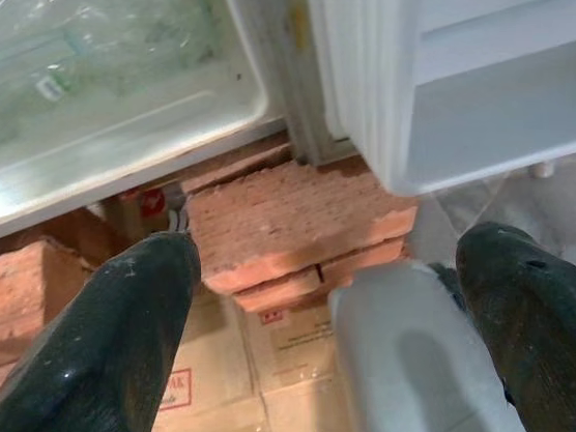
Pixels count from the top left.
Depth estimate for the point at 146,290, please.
7.2cm
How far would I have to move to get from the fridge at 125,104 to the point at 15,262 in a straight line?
19.6cm
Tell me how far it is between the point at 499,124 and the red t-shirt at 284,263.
I don't see a red t-shirt.
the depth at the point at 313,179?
40.5cm
